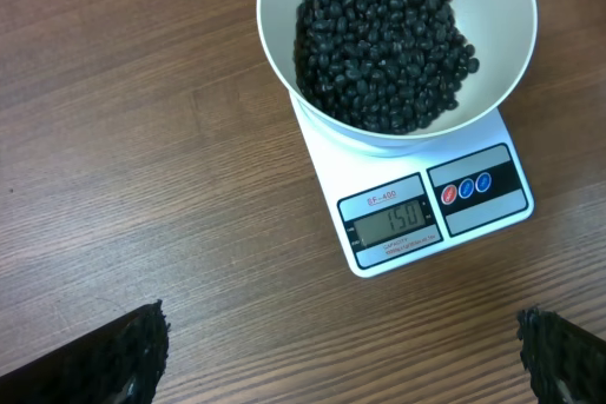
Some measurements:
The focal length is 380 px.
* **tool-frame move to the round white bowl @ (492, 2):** Right by 10 centimetres, up by 7 centimetres, forward by 22 centimetres.
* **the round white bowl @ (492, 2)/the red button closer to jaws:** The red button.
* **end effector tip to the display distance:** 19 centimetres.
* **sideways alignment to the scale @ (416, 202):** Right by 5 centimetres.
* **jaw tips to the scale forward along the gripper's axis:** 19 centimetres.
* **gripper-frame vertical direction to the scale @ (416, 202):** Down.
